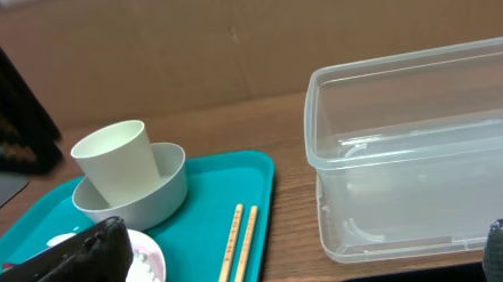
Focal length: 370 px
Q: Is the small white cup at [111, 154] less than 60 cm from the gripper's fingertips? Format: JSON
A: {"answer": true}
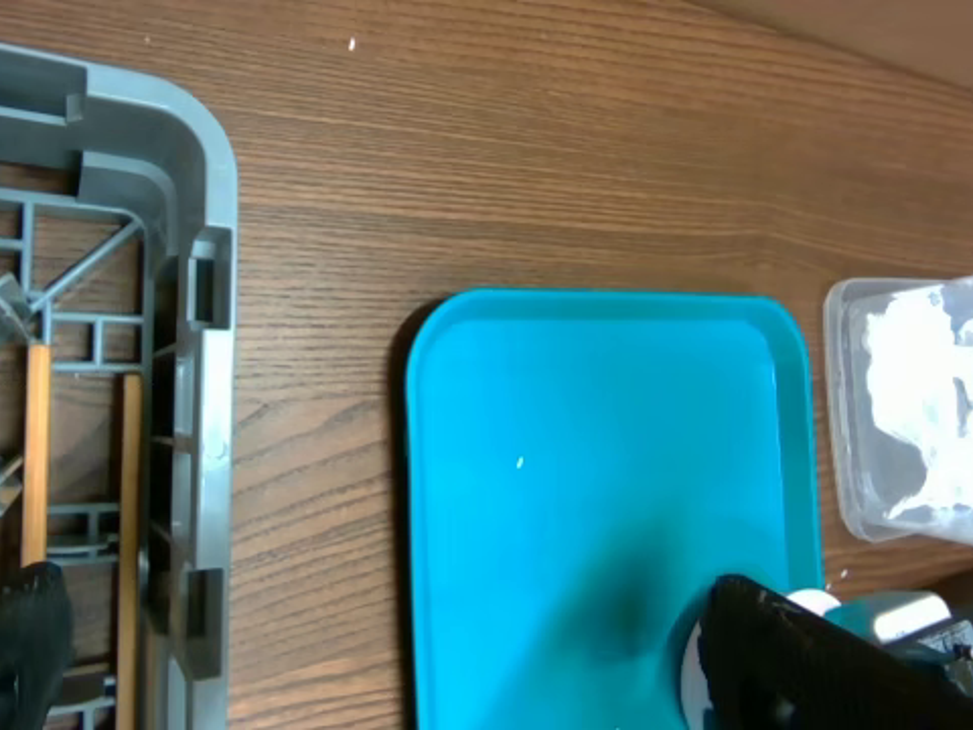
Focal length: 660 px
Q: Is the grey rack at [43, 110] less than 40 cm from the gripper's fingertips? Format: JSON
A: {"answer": true}
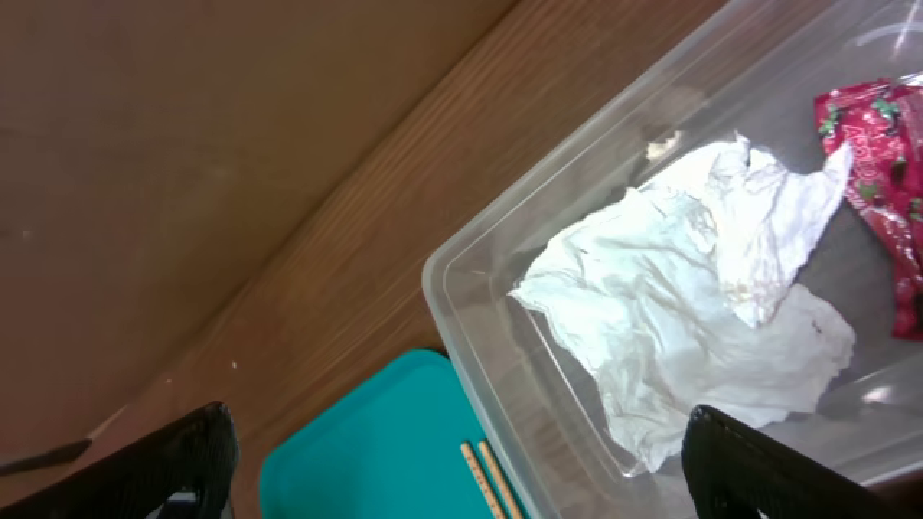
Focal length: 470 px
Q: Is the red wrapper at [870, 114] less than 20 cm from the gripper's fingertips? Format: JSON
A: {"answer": false}
